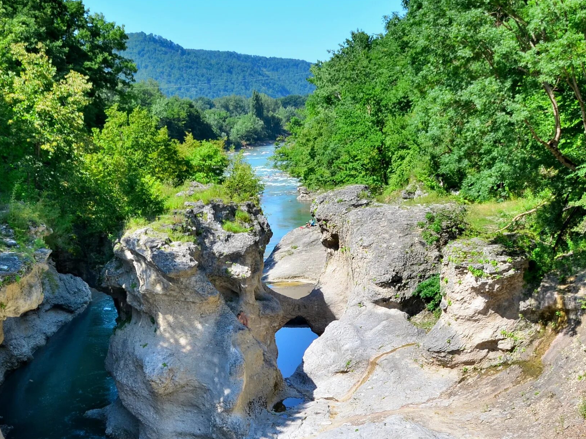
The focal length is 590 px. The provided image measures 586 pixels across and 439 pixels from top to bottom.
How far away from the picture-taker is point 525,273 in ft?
68.6

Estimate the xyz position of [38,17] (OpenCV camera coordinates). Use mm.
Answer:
(-15291, -12104, 34413)

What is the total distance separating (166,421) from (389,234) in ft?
40.0

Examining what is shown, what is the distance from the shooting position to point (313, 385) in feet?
79.9

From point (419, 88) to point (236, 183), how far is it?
1203 centimetres

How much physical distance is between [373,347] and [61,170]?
49.7ft

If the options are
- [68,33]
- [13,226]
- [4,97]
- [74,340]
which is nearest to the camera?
[13,226]

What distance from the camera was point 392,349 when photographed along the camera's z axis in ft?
75.7

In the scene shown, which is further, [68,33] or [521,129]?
[68,33]

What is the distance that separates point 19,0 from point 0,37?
30.1 feet

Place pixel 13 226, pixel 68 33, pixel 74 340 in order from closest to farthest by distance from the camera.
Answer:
1. pixel 13 226
2. pixel 74 340
3. pixel 68 33

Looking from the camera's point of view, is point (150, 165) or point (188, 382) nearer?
point (188, 382)

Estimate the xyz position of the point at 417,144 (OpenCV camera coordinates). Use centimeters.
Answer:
(715, -431, 3581)

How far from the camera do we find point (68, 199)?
82.3 feet

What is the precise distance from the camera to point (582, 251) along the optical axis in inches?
751

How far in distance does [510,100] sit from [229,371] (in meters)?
12.5

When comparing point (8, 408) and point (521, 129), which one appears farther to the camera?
point (8, 408)

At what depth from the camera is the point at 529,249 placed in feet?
69.0

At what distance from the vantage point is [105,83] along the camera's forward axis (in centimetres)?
3984

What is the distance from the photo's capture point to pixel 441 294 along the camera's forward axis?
23.9 m

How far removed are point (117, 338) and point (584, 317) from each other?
15798 millimetres

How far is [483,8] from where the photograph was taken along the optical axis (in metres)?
19.0

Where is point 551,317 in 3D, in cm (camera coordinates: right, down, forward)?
(825, 321, 1992)
